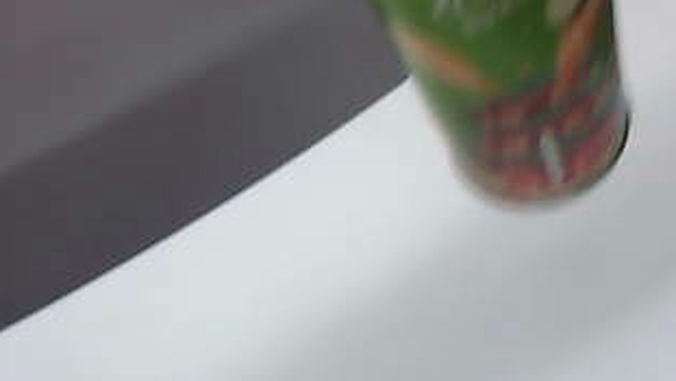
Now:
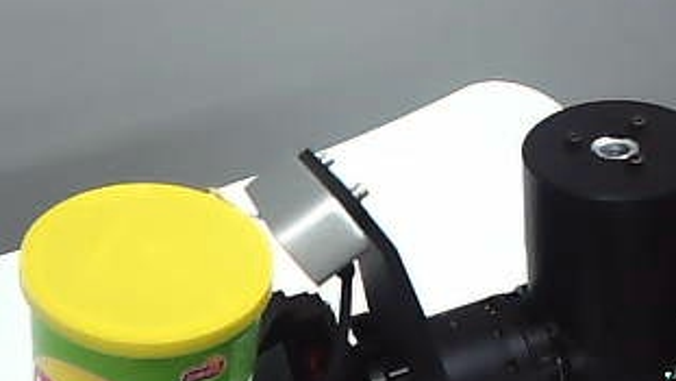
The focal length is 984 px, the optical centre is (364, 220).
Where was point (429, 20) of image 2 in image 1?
out of view
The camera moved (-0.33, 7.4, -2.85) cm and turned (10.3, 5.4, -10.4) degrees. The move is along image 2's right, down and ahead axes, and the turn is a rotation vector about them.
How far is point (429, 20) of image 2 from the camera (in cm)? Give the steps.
In image 1: out of view, so can't triangulate
Depth ≈ 114.5 cm
